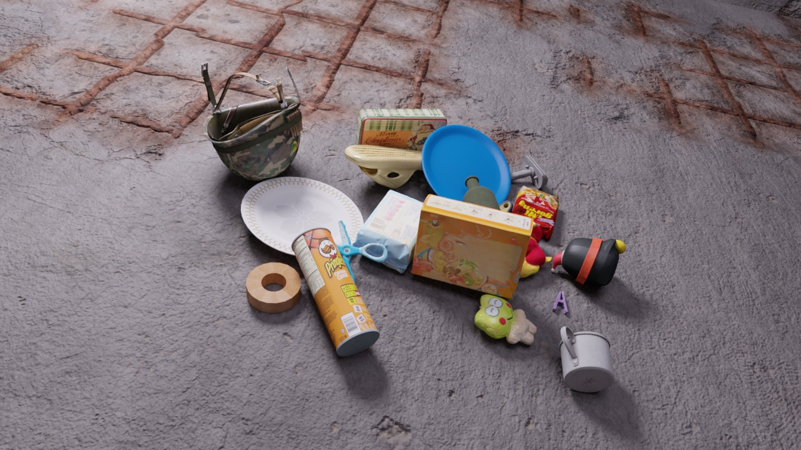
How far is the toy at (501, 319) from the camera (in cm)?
101.9
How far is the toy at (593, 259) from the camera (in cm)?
113.4
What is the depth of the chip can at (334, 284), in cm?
97.0
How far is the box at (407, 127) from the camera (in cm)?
133.8
